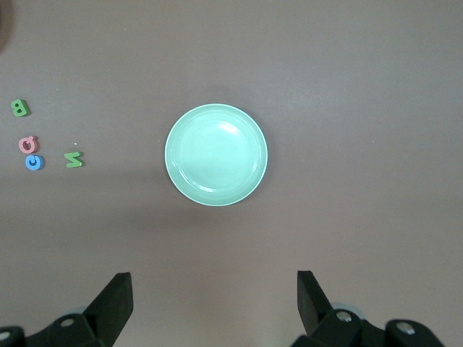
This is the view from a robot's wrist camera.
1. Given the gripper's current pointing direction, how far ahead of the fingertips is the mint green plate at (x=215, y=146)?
around 40.4 centimeters
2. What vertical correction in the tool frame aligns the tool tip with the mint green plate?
up 7.0 centimeters
